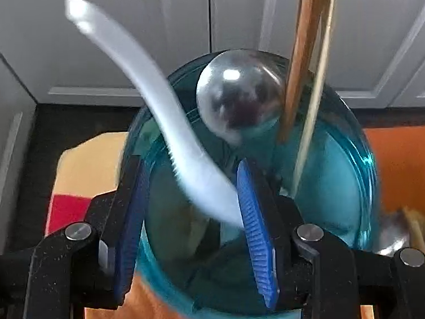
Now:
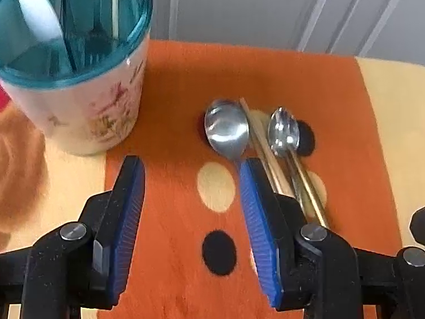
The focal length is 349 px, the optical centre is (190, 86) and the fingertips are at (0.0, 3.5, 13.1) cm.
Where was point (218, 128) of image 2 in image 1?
[385, 246]
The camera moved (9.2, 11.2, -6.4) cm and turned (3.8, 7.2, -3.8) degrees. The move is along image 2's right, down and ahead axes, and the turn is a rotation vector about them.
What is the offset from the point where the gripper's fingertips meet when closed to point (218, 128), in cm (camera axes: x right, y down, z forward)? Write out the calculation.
Same point in image 1: (385, 246)
Lens distortion: too large to triangulate
Estimated depth ≈ 28.8 cm
Right of the camera = (x - centre x) × depth / focal length = (218 - 190) × 28.8 / 349 = 2.3 cm
Down from the camera = (y - centre y) × depth / focal length = (128 - 86) × 28.8 / 349 = 3.5 cm
From the fingertips = (right, down, depth) - fingertips = (2.3, 3.5, 28.8) - (0.0, 3.5, 13.1) = (2.3, 0.0, 15.7) cm
Would closing now pinch that exact spot? no
